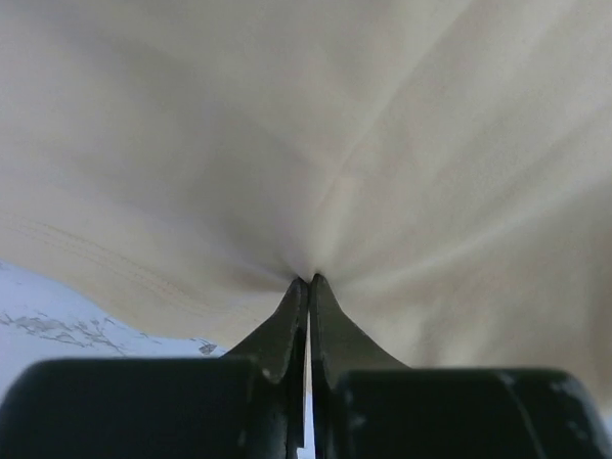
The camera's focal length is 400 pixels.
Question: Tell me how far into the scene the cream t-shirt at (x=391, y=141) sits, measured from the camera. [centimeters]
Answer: From the lens, the cream t-shirt at (x=391, y=141) is about 11.6 cm away.

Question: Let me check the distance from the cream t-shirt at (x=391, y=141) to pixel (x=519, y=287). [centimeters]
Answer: Taking depth into account, the cream t-shirt at (x=391, y=141) and pixel (x=519, y=287) are 7.6 cm apart.

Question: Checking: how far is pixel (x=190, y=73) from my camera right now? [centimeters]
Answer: From the viewpoint of this photo, pixel (x=190, y=73) is 11.3 cm away.

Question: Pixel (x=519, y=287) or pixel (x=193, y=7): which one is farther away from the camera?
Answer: In terms of distance to the camera, between pixel (x=519, y=287) and pixel (x=193, y=7) the larger belongs to pixel (x=519, y=287).

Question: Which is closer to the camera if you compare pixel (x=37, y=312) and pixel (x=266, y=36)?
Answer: Of pixel (x=37, y=312) and pixel (x=266, y=36), the shallower in depth is pixel (x=266, y=36).

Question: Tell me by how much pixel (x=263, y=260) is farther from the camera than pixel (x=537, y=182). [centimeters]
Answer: The extra depth of pixel (x=263, y=260) over pixel (x=537, y=182) is 3.1 cm.

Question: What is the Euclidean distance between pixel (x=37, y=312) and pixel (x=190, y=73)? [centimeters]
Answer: In the real scene, pixel (x=37, y=312) and pixel (x=190, y=73) are separated by 14.6 cm, point to point.

